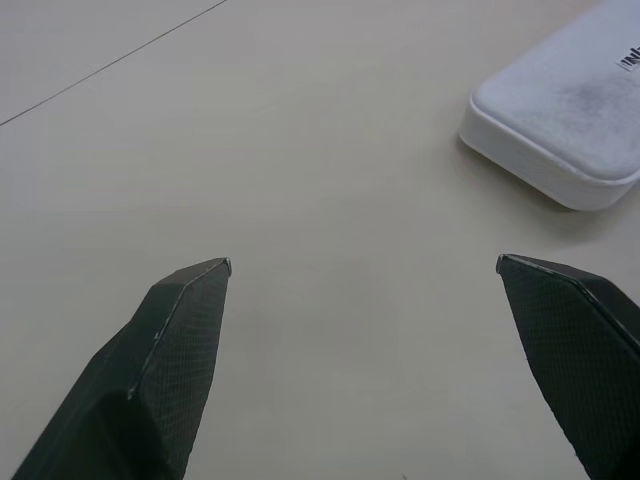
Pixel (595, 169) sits 168 mm from the camera.
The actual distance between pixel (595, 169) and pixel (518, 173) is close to 32 mm.
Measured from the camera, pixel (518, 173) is 192 mm away.
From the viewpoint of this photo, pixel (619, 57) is 199 mm away.
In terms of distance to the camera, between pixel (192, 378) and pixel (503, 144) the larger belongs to pixel (503, 144).
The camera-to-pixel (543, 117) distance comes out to 183 mm.
